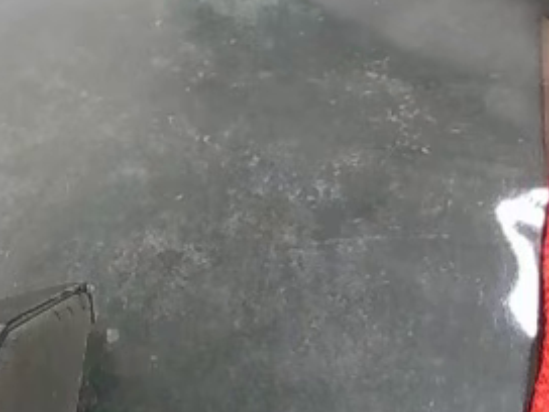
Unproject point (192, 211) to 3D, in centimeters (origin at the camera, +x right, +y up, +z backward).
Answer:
(-1.3, -0.1, -13.1)

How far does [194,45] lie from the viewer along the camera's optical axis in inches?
6.32

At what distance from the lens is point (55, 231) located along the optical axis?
0.132 m

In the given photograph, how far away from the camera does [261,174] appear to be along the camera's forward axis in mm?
135

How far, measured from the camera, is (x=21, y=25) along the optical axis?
174 millimetres

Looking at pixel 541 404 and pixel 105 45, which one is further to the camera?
pixel 105 45

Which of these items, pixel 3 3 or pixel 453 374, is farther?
pixel 3 3

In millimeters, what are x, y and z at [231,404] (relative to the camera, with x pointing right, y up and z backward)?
(-6, -27, -109)

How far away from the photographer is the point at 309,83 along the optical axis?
14.8 cm

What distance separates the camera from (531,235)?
119 millimetres

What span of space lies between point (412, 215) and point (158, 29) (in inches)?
2.80

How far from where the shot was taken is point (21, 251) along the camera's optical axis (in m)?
0.129

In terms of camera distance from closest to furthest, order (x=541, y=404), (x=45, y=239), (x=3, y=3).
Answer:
(x=541, y=404), (x=45, y=239), (x=3, y=3)

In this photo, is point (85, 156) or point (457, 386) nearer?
point (457, 386)

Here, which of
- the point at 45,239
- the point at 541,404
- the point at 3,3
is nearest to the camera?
the point at 541,404

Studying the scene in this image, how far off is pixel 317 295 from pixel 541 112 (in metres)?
0.050

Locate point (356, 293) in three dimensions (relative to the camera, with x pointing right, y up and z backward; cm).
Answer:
(1.2, -1.3, -11.8)

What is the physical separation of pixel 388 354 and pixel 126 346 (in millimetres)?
38

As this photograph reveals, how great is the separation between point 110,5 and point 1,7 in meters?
0.025

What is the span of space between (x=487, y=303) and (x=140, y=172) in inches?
2.44

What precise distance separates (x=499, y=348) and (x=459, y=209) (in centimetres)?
2.5

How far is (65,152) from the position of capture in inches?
5.67

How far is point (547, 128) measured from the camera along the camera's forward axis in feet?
0.431
